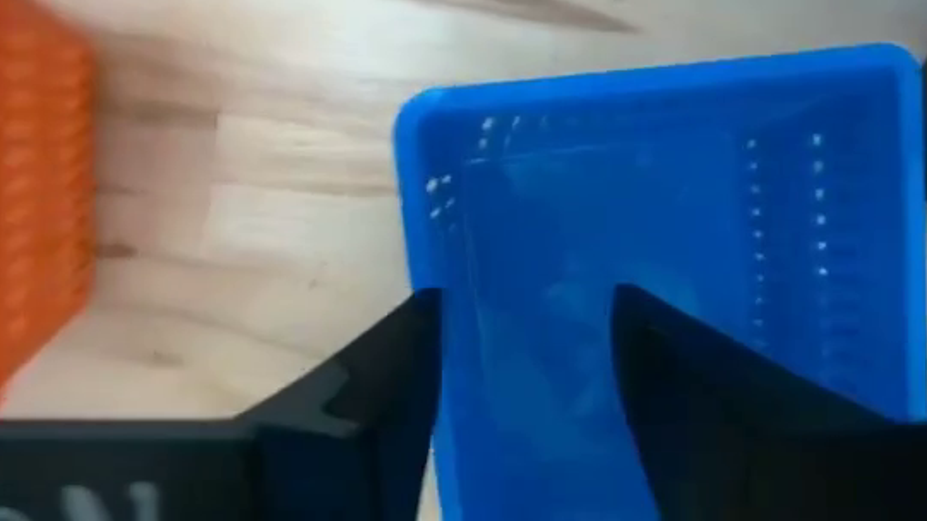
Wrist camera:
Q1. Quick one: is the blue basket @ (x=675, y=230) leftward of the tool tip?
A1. nope

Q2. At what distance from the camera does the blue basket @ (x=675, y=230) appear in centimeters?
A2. approximately 18.6 centimetres

